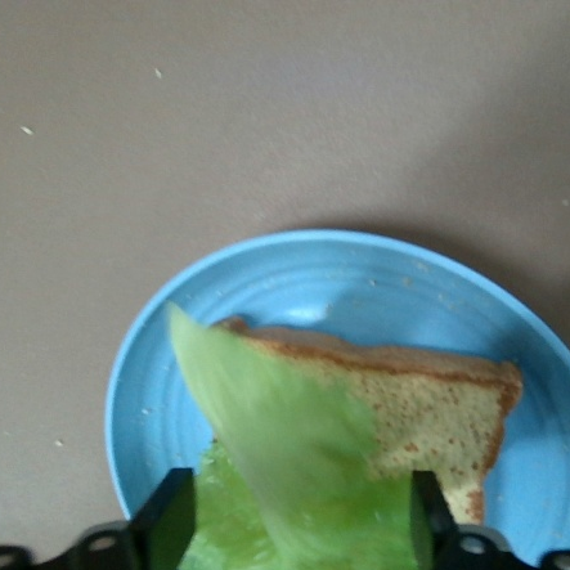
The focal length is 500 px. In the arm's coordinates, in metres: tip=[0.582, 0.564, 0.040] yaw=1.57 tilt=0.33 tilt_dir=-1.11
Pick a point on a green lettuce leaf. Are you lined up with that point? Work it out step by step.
Green lettuce leaf: pixel (303, 537)
Going straight down, the gripper lands at: (306, 492)
Offset right in the picture ≈ 0.002 m
Offset up in the picture ≈ -0.011 m
Picture right, in the arm's axes = (cos(yaw), sin(yaw)) = (cos(1.57), sin(1.57)) = (0.001, 1.000)
Picture up, in the arm's axes = (-sin(yaw), cos(yaw)) = (-1.000, 0.001)
Move = offset right × picture right + offset up × picture up = 0.002 × (0.001, 1.000) + (-0.011) × (-1.000, 0.001) = (0.011, 0.002) m
Goal = tip + move = (0.582, 0.564) + (0.011, 0.002) = (0.593, 0.566) m
Distance to move = √(0.011² + 0.002²) = 0.011 m
Lined up (within 0.02 m)? 0.011 < 0.02, so yes
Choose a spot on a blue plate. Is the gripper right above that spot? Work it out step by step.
Blue plate: pixel (371, 290)
Going straight down, the gripper lands at: (306, 492)
Offset right in the picture ≈ 0.015 m
Offset up in the picture ≈ 0.062 m
Picture right, in the arm's axes = (cos(yaw), sin(yaw)) = (cos(1.57), sin(1.57)) = (0.001, 1.000)
Picture up, in the arm's axes = (-sin(yaw), cos(yaw)) = (-1.000, 0.001)
Move = offset right × picture right + offset up × picture up = 0.015 × (0.001, 1.000) + 0.062 × (-1.000, 0.001) = (-0.062, 0.015) m
Goal = tip + move = (0.582, 0.564) + (-0.062, 0.015) = (0.520, 0.579) m
Distance to move = √((-0.062)² + 0.015²) = 0.064 m
Lined up (within 0.02 m)? 0.064 ≥ 0.02, so no
